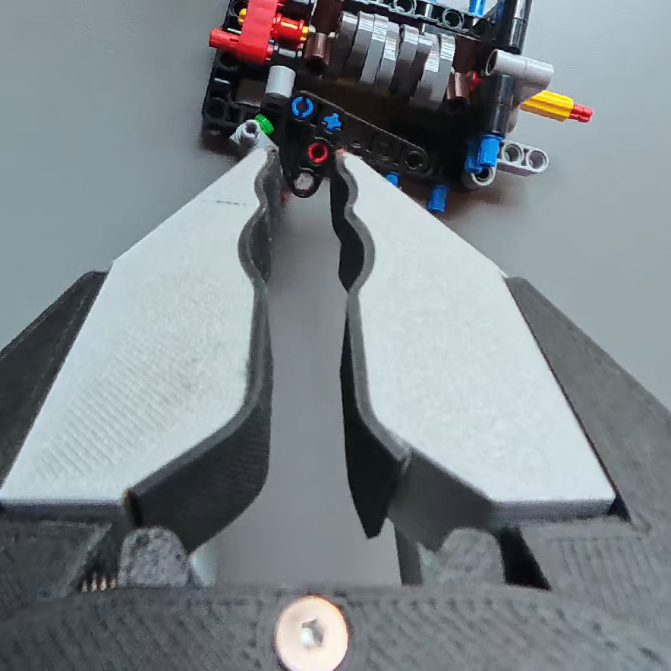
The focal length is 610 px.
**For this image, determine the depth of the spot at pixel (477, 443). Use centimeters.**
7.5 cm

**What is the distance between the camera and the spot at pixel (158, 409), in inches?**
3.0 in

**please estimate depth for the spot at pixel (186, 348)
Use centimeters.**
8.3 cm

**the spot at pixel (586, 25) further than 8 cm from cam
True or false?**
true

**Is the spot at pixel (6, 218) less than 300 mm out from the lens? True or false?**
true

